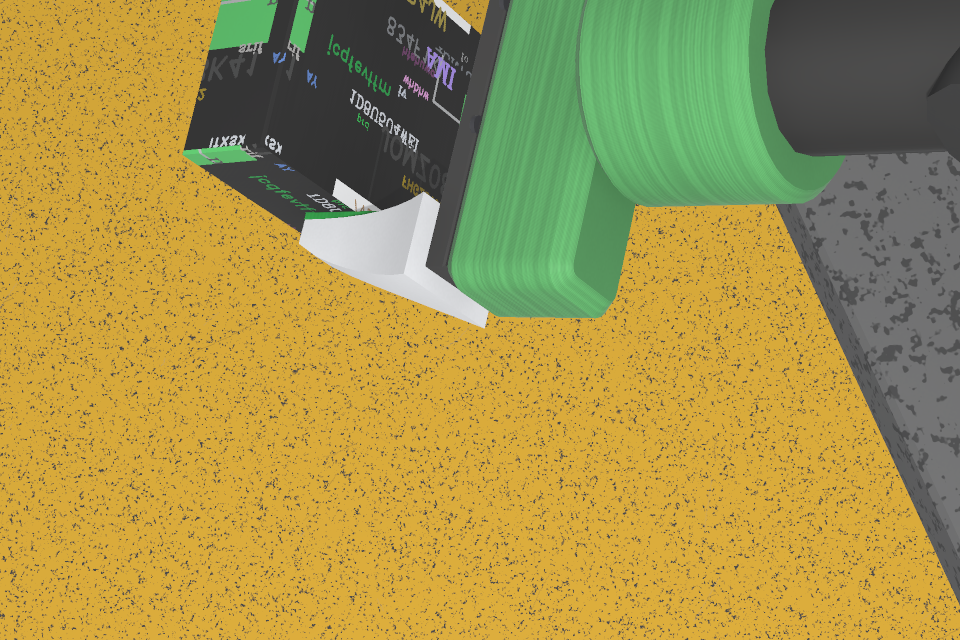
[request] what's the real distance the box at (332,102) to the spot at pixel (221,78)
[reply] roughly 1.1 inches
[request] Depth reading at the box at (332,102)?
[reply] roughly 20.5 inches
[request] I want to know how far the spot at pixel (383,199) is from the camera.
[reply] roughly 21.2 inches
